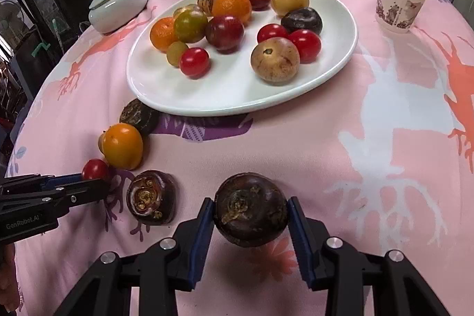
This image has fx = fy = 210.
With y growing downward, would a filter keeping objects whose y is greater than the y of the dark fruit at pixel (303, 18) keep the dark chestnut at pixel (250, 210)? yes
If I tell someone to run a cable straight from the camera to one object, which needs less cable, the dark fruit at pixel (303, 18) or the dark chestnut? the dark chestnut
